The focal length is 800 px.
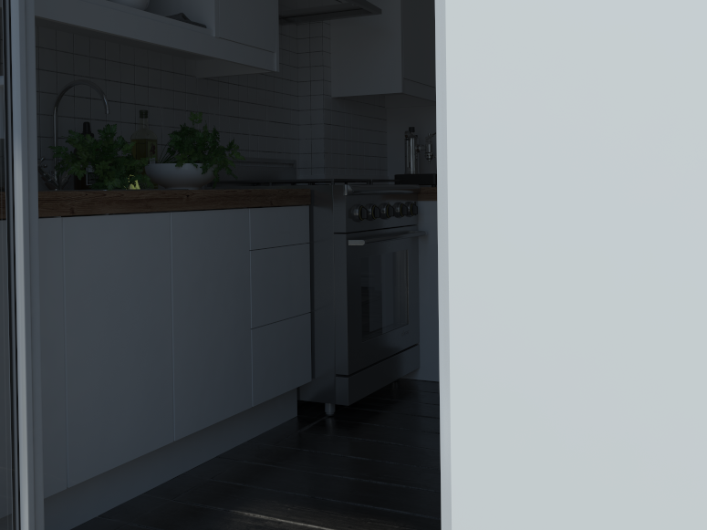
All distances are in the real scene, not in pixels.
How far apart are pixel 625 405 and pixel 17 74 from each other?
4.79 ft

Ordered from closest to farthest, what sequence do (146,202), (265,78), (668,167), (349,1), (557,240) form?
1. (668,167)
2. (557,240)
3. (146,202)
4. (349,1)
5. (265,78)

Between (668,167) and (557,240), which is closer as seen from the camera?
(668,167)

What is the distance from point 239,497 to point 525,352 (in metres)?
2.07

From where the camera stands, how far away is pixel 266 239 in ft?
9.23

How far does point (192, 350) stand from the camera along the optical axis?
97.5 inches

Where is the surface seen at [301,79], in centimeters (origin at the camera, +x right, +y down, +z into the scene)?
(-26, -91, 391)

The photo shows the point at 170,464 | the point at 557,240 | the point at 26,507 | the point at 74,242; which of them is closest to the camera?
the point at 557,240

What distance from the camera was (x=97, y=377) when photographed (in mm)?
2138

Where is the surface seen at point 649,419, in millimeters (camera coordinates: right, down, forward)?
(150, 78, 407)

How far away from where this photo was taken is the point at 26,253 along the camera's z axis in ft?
5.25

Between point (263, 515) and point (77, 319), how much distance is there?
0.72m

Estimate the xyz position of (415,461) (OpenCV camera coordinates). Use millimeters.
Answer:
(201, 625, 2628)

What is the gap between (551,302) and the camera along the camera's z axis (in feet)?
1.39

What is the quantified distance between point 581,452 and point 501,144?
167mm

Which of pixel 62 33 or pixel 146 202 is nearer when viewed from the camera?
pixel 146 202

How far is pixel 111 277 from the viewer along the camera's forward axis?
2166 mm

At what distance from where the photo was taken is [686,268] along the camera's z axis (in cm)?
39

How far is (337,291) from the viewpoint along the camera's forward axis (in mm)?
3057

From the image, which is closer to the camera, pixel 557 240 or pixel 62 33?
pixel 557 240

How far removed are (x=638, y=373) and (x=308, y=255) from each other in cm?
269

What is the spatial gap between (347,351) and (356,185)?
0.63 meters

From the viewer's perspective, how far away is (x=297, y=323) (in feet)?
9.91
